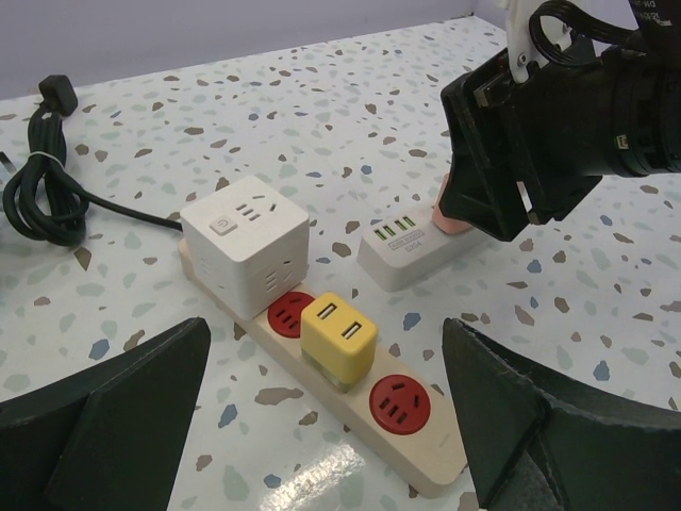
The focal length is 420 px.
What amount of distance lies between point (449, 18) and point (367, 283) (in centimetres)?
68.9

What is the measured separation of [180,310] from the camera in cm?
30.8

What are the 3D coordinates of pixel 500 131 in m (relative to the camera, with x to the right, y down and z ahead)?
(0.083, -0.069, 0.222)

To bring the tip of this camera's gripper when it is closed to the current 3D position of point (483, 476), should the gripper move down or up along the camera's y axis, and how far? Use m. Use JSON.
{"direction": "down", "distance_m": 0.032}

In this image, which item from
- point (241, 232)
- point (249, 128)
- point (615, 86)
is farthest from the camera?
point (249, 128)

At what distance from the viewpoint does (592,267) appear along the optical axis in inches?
14.82

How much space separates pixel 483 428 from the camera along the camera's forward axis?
0.105m

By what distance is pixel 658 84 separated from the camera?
16.6cm

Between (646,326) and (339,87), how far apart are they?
0.439 metres

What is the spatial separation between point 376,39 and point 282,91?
9.19 inches

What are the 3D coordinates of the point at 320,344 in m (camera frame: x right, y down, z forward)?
(-0.014, 0.047, 0.227)

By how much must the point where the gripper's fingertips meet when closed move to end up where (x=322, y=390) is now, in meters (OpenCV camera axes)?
(-0.007, 0.057, 0.108)

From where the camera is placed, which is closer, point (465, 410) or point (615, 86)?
point (465, 410)

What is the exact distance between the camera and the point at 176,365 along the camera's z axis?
11.8 cm

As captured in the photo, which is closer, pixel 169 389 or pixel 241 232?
pixel 169 389

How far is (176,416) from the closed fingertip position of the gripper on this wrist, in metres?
0.055

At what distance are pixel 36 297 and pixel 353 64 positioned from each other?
1.623ft

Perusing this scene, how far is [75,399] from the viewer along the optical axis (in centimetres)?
7.8

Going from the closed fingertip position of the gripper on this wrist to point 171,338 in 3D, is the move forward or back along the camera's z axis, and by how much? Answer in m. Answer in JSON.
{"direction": "back", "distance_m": 0.029}

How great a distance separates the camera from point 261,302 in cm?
26.8

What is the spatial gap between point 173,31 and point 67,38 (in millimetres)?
125

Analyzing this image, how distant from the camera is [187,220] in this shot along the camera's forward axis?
24.5 centimetres

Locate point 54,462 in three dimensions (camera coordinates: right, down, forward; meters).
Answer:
(-0.049, 0.034, 0.069)

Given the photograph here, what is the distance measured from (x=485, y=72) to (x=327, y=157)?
0.845 feet

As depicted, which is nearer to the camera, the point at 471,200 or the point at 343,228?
the point at 471,200

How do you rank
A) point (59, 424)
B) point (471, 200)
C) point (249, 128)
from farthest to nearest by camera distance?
point (249, 128) > point (471, 200) > point (59, 424)

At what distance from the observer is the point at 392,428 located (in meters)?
0.234
